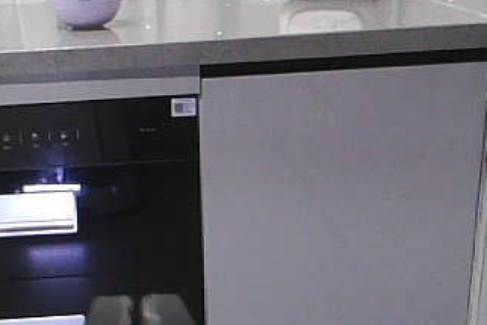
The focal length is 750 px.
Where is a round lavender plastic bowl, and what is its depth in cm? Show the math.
Position in the image: (94, 6)
Edge pixels: (53, 9), (117, 9)
Size in the image = 117 - 53 = 64 px
Actual size ≈ 11.2 cm
Distance from the camera = focal length × actual size / size in the image = 750 × 11.2 / 64 = 131.2 cm
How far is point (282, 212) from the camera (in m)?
1.237
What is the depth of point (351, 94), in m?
1.163
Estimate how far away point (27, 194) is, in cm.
122.8
